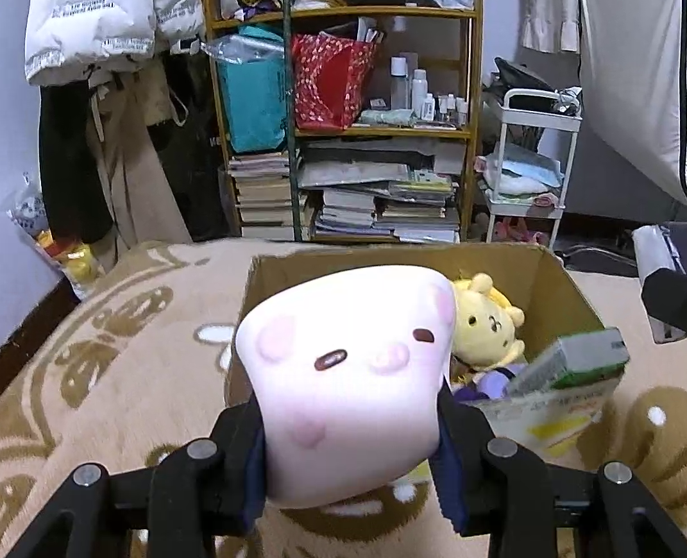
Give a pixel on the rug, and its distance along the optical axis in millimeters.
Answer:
(36, 417), 304 millimeters

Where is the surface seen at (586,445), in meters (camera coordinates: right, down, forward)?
(0.203, 0.141, 0.265)

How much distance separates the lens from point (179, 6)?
0.704 metres

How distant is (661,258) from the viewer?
0.110 meters

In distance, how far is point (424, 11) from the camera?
2.553 feet

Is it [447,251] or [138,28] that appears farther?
[138,28]

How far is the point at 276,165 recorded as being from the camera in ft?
3.293

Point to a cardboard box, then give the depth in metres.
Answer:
[292, 263], 0.302 metres

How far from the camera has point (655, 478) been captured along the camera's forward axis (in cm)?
22.2

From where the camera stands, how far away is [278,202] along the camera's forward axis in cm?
107.2

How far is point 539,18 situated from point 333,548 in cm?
120.7

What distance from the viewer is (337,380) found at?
0.084 meters

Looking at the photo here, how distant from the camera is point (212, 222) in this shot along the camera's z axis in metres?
1.187

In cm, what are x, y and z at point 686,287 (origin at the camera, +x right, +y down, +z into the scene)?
(11.7, 0.4, 9.7)

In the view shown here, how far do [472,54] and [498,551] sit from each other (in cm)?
101.6

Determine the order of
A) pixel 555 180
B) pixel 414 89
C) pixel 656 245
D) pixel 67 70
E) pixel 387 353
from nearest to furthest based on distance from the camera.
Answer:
pixel 387 353, pixel 656 245, pixel 67 70, pixel 555 180, pixel 414 89

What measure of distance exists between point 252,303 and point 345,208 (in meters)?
0.877

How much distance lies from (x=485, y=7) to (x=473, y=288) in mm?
1103

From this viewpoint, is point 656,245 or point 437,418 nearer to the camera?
point 437,418
